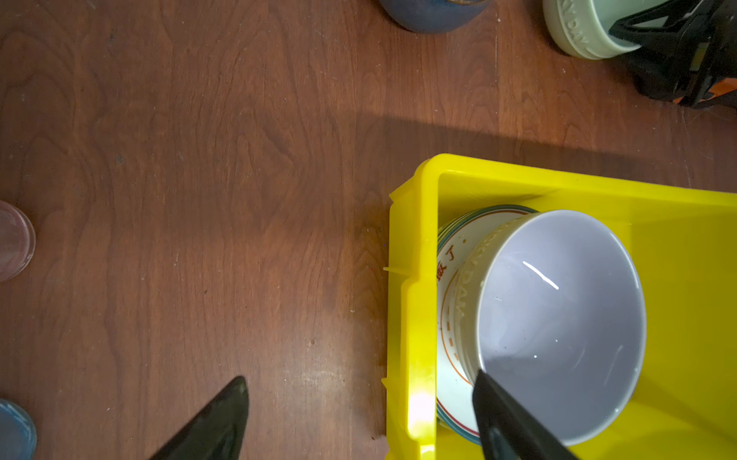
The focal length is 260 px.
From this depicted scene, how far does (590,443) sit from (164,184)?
1.461ft

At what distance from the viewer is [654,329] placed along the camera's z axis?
316mm

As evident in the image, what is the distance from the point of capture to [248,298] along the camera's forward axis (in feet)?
0.74

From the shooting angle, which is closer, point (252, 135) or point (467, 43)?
point (252, 135)

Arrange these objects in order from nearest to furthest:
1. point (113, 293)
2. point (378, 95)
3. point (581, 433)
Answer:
point (581, 433)
point (113, 293)
point (378, 95)

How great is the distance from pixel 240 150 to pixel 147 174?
0.07 meters

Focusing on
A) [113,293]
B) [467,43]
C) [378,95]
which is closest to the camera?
[113,293]

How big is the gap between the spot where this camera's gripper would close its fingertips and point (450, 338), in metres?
0.13

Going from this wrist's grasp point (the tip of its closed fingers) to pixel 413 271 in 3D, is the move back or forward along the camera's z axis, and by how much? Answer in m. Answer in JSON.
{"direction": "forward", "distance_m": 0.071}

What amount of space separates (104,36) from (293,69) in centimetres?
14.6

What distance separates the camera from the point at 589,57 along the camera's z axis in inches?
12.16

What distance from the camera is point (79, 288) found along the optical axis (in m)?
0.20

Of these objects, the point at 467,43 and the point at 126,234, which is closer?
the point at 126,234

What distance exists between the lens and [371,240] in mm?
255

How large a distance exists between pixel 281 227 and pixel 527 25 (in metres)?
0.37

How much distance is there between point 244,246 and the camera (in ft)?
0.74

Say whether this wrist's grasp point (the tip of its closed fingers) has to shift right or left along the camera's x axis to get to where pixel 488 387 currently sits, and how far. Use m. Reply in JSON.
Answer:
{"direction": "right", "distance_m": 0.042}

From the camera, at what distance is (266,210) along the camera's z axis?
0.23 m

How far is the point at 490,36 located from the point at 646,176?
11.37 inches

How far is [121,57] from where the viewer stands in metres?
0.21

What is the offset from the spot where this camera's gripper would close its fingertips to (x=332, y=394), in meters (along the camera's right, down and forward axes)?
(-0.027, 0.083, 0.145)

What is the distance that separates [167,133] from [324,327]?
0.673ft

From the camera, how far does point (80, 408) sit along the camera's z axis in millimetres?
193

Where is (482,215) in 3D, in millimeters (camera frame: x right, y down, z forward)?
(106, -20, 226)

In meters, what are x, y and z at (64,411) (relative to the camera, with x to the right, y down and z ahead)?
(-0.221, 0.119, 0.190)

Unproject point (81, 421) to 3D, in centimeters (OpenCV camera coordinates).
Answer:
(-21.0, 12.7, 19.3)
